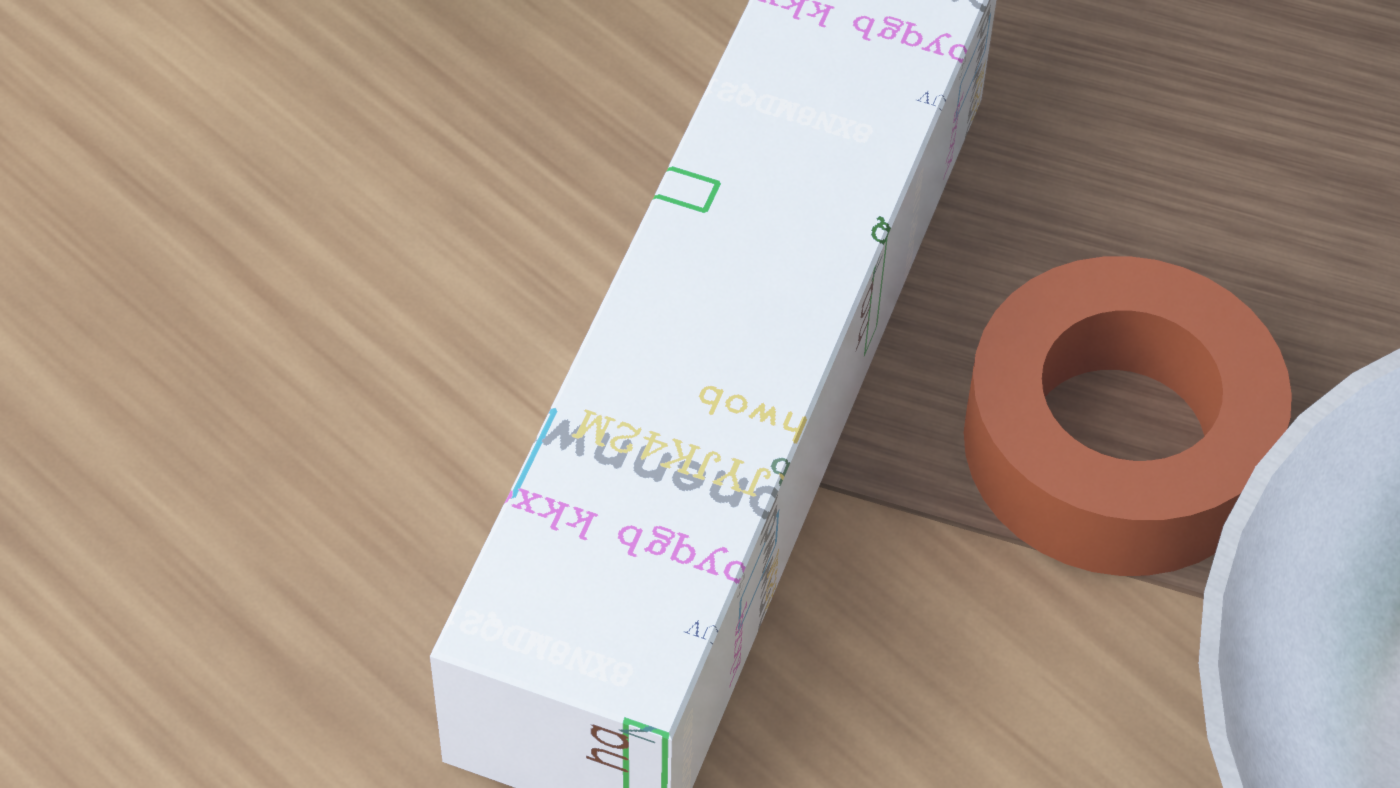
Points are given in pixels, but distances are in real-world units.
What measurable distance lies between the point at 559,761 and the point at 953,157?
153 millimetres

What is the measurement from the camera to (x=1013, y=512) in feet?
1.732

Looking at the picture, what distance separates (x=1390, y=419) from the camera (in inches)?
19.88

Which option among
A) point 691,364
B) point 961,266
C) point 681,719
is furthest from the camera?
point 961,266

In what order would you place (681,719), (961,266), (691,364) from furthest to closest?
(961,266) → (691,364) → (681,719)

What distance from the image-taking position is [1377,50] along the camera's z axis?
1.957ft

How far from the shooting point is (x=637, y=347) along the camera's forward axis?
1.662ft

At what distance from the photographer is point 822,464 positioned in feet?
1.746

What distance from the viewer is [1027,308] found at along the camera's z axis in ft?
1.760

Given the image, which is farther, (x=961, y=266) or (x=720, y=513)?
(x=961, y=266)

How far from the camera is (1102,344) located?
545mm

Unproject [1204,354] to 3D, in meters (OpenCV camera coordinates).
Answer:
(0.090, -0.007, 0.534)

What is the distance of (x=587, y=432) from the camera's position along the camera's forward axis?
19.56 inches

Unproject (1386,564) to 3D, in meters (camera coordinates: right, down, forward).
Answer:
(0.118, 0.029, 0.512)

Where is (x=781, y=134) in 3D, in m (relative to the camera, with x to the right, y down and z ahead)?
(0.015, -0.046, 0.533)

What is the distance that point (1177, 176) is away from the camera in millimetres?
578

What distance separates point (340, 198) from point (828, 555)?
0.396 feet

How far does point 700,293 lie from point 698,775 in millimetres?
82

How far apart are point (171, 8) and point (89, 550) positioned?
0.413ft

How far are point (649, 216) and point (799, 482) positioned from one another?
54 millimetres

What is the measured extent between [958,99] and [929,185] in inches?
0.67

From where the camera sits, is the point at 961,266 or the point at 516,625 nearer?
the point at 516,625

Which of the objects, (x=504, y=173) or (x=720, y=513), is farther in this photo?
(x=504, y=173)
